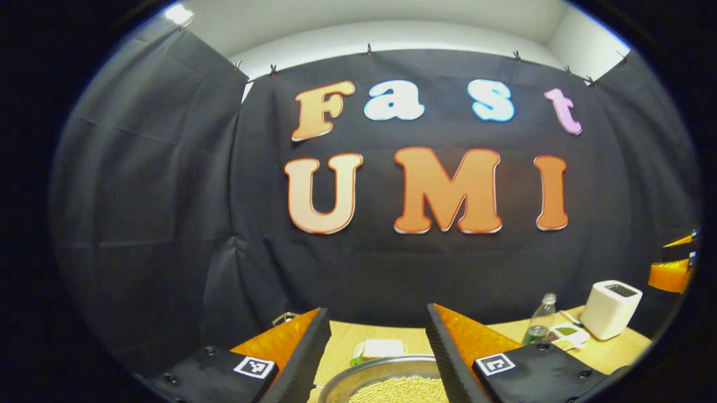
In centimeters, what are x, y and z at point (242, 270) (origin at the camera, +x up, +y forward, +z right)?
(-35.1, 85.3, -53.3)

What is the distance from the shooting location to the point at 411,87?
637mm

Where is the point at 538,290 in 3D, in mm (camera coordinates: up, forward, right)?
(-331, 478, 594)

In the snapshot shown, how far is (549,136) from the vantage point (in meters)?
0.473

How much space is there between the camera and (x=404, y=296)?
0.635 meters

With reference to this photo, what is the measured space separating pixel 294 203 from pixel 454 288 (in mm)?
638

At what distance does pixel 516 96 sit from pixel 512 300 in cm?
78.1

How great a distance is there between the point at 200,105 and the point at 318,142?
0.609 m

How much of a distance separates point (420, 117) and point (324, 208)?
462 millimetres

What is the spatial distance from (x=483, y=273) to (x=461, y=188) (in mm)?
308

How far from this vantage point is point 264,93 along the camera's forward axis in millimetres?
866

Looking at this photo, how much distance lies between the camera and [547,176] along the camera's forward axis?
1.576 ft

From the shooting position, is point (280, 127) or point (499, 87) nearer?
point (499, 87)

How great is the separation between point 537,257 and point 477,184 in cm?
34.1

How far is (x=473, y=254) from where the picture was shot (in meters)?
0.572

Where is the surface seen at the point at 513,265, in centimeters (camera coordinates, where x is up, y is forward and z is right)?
(-22.2, 52.6, 48.0)

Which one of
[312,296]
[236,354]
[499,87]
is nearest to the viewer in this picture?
[236,354]

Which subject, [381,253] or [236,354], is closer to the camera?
[236,354]

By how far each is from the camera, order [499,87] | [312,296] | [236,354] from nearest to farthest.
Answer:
1. [236,354]
2. [499,87]
3. [312,296]

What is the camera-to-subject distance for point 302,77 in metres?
0.819

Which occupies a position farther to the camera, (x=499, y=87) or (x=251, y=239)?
(x=251, y=239)

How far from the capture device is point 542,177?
49.1 centimetres

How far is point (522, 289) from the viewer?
1.659 ft
